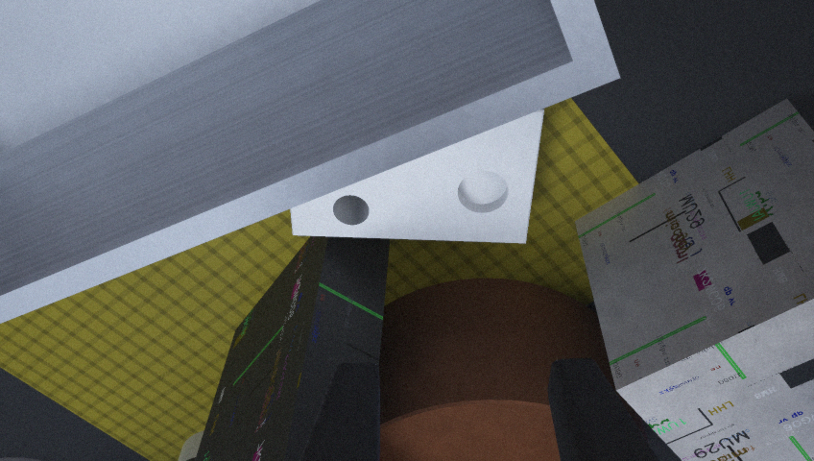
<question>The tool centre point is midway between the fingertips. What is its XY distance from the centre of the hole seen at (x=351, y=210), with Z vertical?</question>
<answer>6 centimetres</answer>
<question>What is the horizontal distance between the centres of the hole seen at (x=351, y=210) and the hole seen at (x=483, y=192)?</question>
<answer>4 centimetres</answer>
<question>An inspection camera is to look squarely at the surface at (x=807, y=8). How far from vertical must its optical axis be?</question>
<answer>0°</answer>
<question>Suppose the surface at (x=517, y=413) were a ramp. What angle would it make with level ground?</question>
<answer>0°</answer>
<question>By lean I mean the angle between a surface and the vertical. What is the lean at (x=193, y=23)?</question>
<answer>90°</answer>
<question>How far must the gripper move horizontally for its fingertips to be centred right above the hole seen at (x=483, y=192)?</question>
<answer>5 centimetres</answer>
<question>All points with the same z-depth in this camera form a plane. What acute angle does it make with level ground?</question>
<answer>36°</answer>
